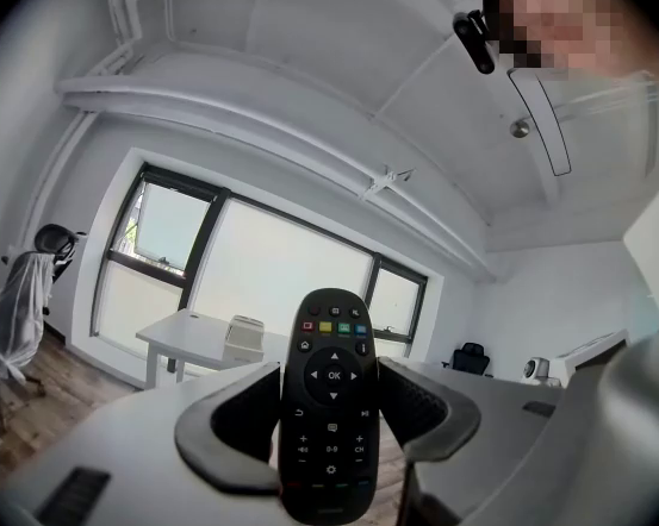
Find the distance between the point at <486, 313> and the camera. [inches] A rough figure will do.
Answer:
Around 84 in
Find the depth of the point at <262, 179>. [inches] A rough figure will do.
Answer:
Around 51 in
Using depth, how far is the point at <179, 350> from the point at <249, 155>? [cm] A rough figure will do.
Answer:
Around 142 cm
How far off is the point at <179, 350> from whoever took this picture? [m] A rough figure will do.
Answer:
Around 0.53 m
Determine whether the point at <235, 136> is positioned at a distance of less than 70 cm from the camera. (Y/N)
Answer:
N
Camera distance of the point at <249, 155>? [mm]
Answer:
Around 1269 mm
